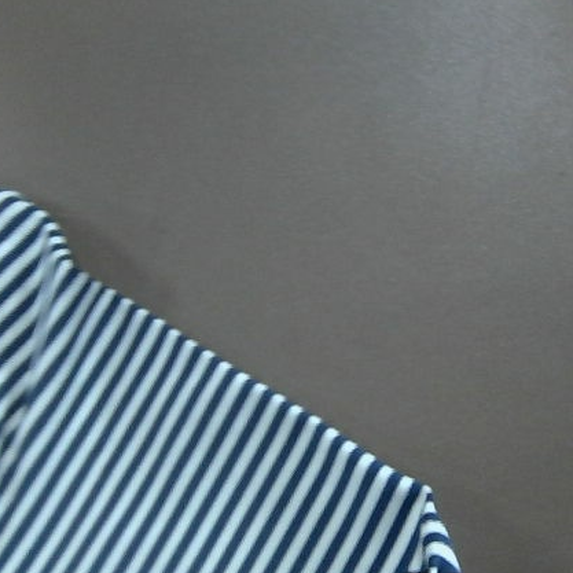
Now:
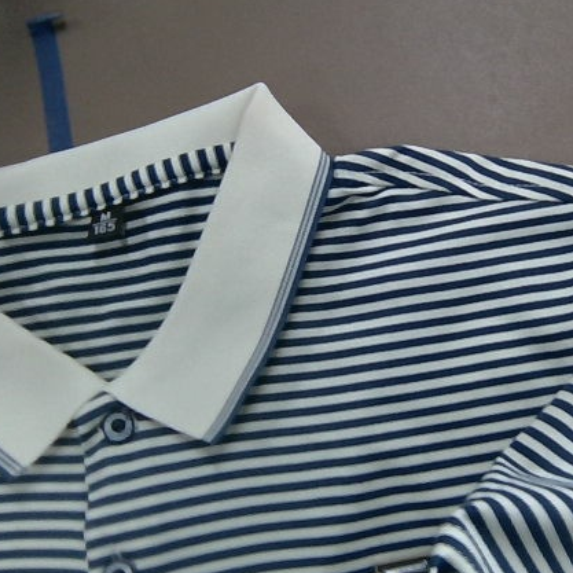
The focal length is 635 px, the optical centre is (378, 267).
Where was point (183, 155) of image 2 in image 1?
out of view
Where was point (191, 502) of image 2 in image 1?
out of view
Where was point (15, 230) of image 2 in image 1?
out of view
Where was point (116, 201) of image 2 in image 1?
out of view
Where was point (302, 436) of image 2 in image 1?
out of view
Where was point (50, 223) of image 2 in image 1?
out of view
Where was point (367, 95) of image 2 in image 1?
out of view
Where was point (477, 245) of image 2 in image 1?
out of view
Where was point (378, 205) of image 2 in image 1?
out of view
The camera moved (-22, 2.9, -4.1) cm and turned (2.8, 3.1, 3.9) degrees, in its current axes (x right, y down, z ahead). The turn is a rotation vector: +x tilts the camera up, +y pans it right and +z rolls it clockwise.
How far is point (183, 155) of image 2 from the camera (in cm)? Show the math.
Same point in image 1: out of view, so can't triangulate
Depth ≈ 24.5 cm
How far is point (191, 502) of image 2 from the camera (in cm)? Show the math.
Same point in image 1: out of view, so can't triangulate
Depth ≈ 22.6 cm
